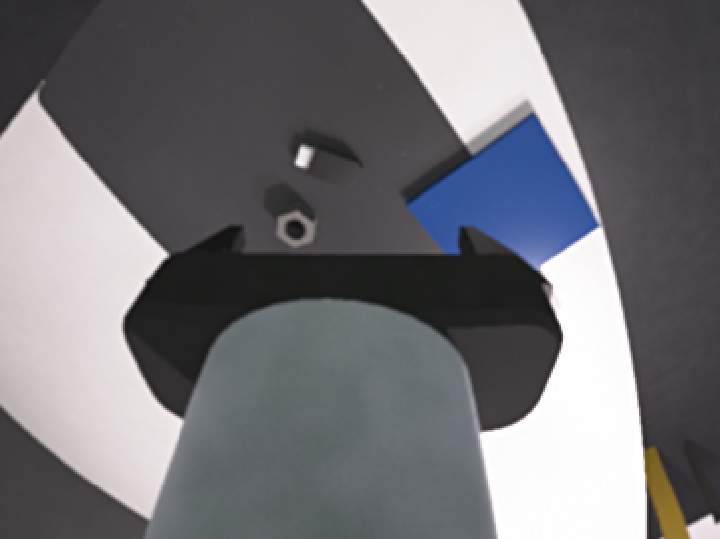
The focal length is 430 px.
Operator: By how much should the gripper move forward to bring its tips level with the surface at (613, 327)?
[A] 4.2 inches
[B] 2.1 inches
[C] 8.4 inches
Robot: A
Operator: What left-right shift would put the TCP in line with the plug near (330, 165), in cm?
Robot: Left: 1.8 centimetres
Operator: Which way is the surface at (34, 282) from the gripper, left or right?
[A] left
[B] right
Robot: A
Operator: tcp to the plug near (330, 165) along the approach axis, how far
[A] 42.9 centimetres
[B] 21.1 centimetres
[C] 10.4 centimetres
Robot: C
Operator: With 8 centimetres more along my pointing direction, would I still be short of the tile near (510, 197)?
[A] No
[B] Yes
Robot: B
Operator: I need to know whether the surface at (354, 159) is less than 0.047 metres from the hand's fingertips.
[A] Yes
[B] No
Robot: B
